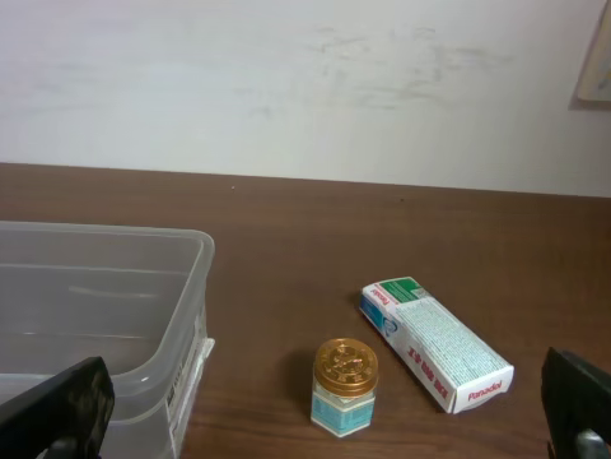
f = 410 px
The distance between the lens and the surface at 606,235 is 20.4 in.
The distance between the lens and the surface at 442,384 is 10.8 in.
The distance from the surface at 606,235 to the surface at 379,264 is 12.4 in.
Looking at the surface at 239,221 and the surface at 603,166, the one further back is the surface at 603,166.
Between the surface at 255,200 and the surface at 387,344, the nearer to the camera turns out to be the surface at 387,344.
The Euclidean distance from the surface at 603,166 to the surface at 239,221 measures 20.8 in.
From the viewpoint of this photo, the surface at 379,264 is 17.3 in away.
